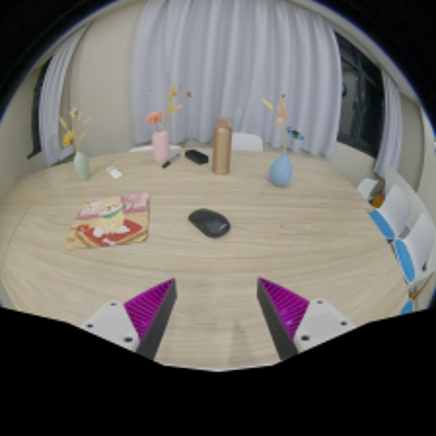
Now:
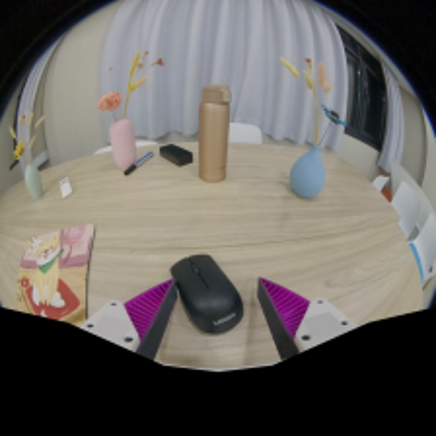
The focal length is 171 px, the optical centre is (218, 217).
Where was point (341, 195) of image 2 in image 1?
[311, 187]
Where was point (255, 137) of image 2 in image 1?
[257, 145]
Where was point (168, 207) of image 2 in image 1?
[194, 186]
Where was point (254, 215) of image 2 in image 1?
[243, 192]
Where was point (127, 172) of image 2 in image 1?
[164, 166]
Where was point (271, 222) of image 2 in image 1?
[252, 196]
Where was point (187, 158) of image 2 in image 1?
[204, 160]
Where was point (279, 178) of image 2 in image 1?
[264, 174]
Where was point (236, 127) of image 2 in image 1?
[241, 137]
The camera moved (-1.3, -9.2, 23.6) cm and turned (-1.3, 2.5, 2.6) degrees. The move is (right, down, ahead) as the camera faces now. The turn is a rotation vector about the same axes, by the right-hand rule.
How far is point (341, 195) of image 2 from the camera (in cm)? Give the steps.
Match in image 1: (311, 187)
Lens distortion: too large to triangulate
Depth by eye: about 40.4 cm
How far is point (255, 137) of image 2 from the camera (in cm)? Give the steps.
Match in image 1: (257, 145)
Lens distortion: too large to triangulate
Depth by eye: about 96.9 cm
